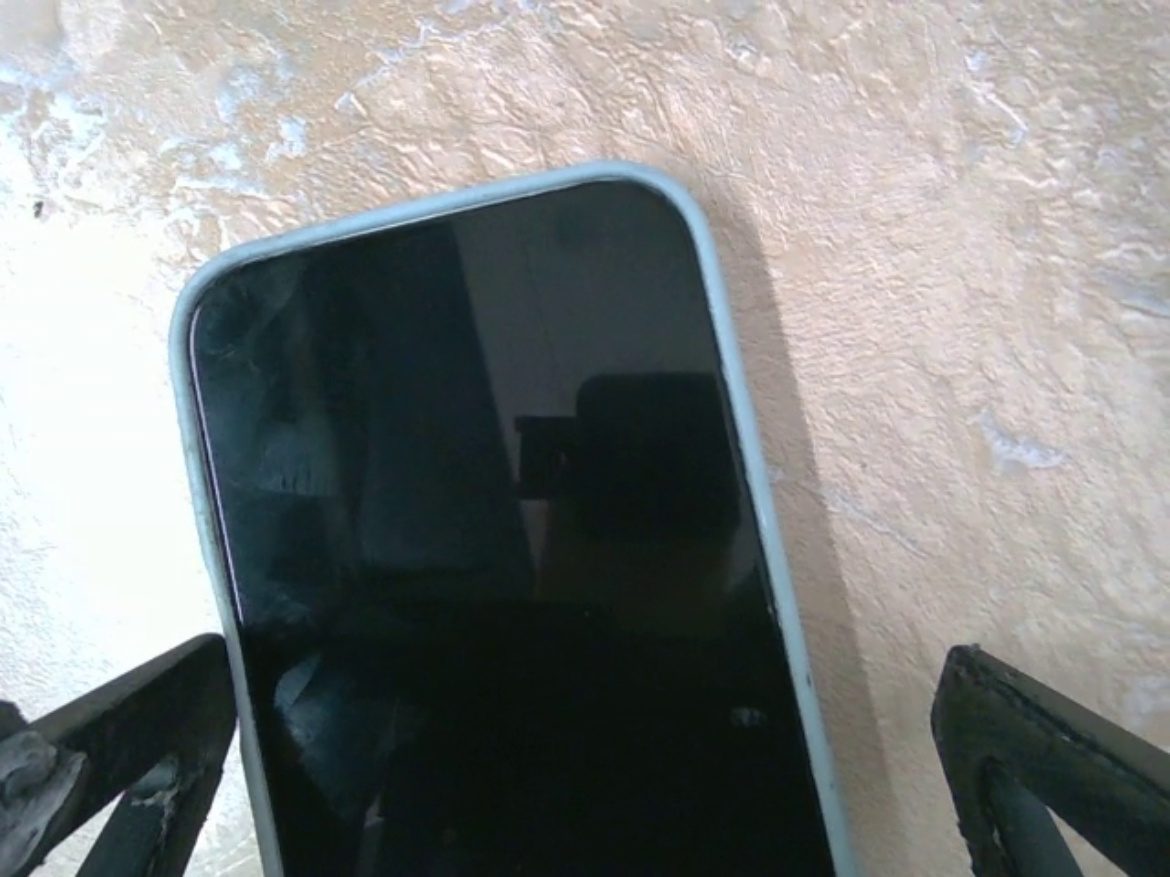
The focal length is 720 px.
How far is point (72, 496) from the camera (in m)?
0.106
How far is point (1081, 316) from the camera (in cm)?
9.9
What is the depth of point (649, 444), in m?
0.093
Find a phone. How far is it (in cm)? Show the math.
Location: (481, 483)
Endpoints: (224, 617), (772, 508)
Span in the image = sqrt((772 - 224)^2 + (617 - 508)^2) = 559 px
Physical span ≈ 7.4 cm
Depth = focal length * physical span / span in the image = 720 * 7.4 / 559 = 9.5 cm
